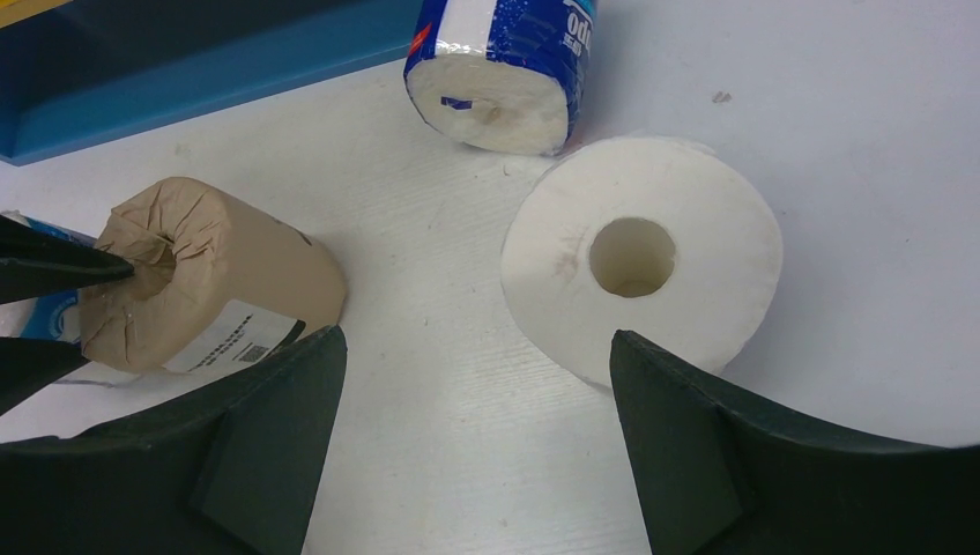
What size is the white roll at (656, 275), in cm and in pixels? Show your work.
Real span ≈ 10.6 cm
Endpoints: (538, 184), (744, 343)
Apparent span = √((744 − 538)² + (343 − 184)²) = 260 px
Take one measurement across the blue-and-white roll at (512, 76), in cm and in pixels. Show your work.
Real span ≈ 10.1 cm
Endpoints: (405, 76), (584, 76)
Apparent span = 584 − 405 = 179 px
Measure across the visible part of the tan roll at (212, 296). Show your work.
Real span ≈ 9.8 cm
Endpoints: (191, 371), (240, 201)
Apparent span = √((240 − 191)² + (371 − 201)²) = 177 px
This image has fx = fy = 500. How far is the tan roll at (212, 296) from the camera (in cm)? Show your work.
Depth = focal length × real span / apparent span = 500 × 9.8 / 177 = 27.7 cm
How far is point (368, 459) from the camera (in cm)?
32.5
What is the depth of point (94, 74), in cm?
51.0
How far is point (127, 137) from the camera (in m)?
0.485
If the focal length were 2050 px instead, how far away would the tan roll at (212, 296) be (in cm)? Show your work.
Depth = focal length × real span / apparent span = 2050 × 9.8 / 177 = 113.5 cm
